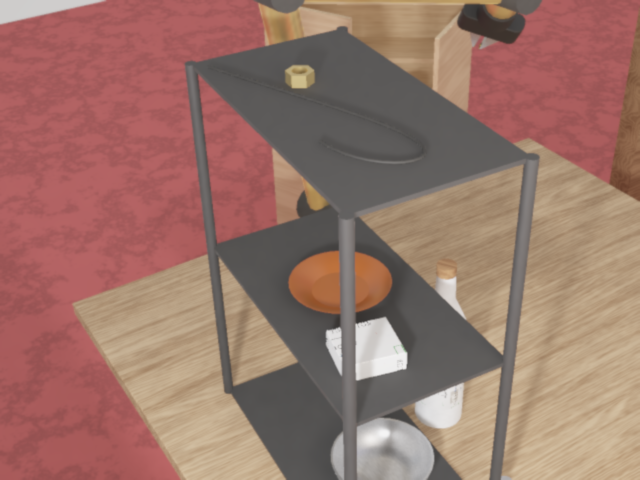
How far does the plate at x=324, y=282 lie from the point of view of this shot, in feet? No need to be exact. Tell me briefly. -> Measured from the camera, the plate at x=324, y=282 is 4 feet away.
In three-dimensional space, how far apart are the nut at x=299, y=76 and the box at x=371, y=349, in feet? No need to be exact. Tell me briefly. -> Between the nut at x=299, y=76 and the box at x=371, y=349, the distance is 1 foot.
Looking at this photo, what's the depth of the nut at x=299, y=76, in feet? No need to be exact. Tell me briefly. -> The estimated depth of the nut at x=299, y=76 from the camera is 4 feet.
Need depth of the box at x=371, y=349 from the camera. Measure in feet. No need to be exact. Tell me briefly. -> Seen from the camera, the box at x=371, y=349 lies at a depth of 4 feet.
Work out how far the surface at x=252, y=82 is from the camera's viewpoint. Measure in feet. No need to be exact. Tell me briefly. -> The camera sees the surface at x=252, y=82 at a depth of 4 feet.
Calculate the distance from the surface at x=363, y=473 to the plate at x=324, y=282. Measure in feet. No need to be exact. Tell me briefly. -> Taking depth into account, the surface at x=363, y=473 and the plate at x=324, y=282 are 1 foot apart.
Assess if the surface at x=372, y=195 is at a larger distance from the camera than the surface at x=398, y=469. -> no
